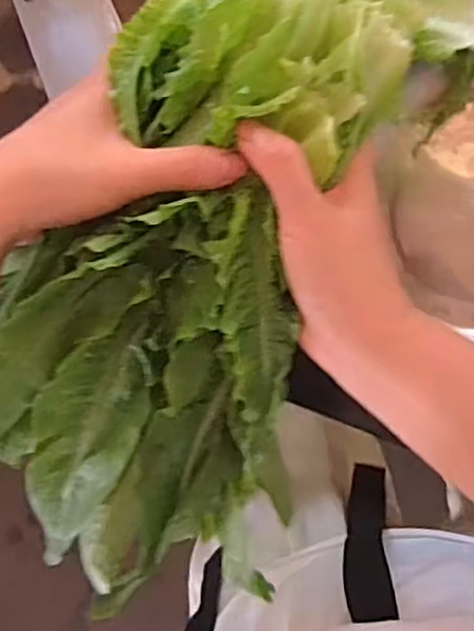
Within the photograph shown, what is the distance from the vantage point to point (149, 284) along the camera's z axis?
342 millimetres

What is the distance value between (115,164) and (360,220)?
0.116 metres

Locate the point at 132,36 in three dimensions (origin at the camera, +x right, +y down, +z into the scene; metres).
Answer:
(-0.052, -0.140, 0.339)

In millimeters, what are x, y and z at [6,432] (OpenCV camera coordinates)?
(-116, 58, 366)

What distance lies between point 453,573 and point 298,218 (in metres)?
0.285

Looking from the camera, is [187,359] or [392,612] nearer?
[187,359]

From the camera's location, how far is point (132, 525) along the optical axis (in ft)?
1.255

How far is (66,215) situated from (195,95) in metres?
0.085

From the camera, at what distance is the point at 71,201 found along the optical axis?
12.50 inches

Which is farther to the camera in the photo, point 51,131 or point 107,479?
point 107,479

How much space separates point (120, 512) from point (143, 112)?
20.4 cm

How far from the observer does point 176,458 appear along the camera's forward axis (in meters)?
0.378

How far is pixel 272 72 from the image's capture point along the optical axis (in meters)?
0.312

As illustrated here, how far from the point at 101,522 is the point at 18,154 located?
193 millimetres

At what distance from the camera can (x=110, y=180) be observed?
31.6cm

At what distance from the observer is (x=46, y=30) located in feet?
1.946

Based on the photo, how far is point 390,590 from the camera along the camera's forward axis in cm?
45.3

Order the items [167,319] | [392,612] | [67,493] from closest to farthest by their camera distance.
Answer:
[167,319]
[67,493]
[392,612]

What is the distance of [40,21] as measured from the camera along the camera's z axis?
59.4 cm

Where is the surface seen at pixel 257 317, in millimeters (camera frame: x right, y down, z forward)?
(10, 0, 343)

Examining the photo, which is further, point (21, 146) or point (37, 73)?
point (37, 73)

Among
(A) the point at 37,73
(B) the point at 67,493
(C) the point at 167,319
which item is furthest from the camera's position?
(A) the point at 37,73

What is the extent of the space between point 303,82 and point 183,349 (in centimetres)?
14.2
